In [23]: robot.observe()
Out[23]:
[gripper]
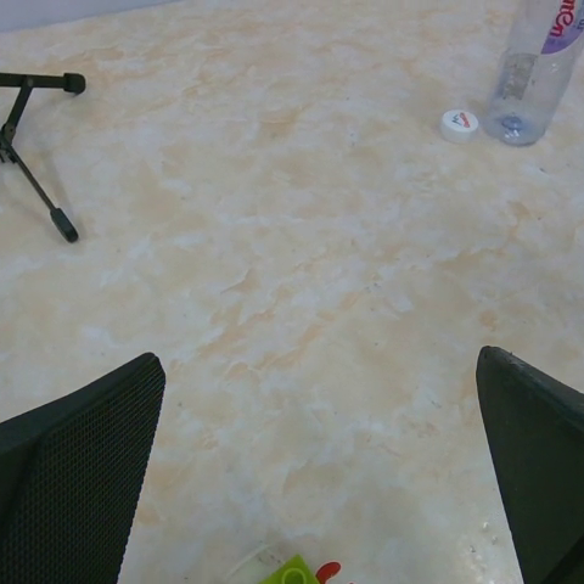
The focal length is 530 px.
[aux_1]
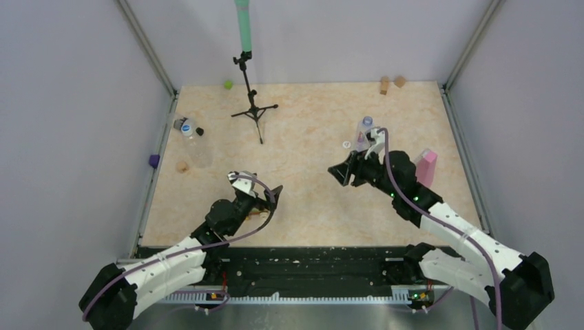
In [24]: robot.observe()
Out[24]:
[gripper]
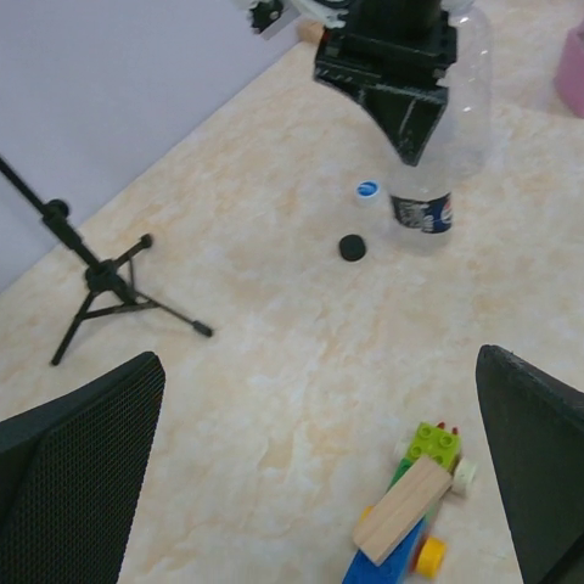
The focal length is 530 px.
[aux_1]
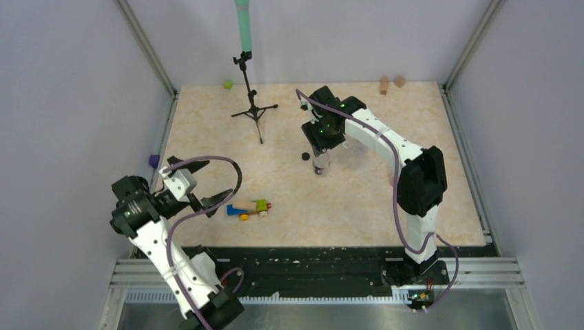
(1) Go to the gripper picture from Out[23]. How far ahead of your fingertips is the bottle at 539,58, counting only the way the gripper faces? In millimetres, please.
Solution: 302 mm.
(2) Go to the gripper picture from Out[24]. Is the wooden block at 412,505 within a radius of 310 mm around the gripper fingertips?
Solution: Yes.
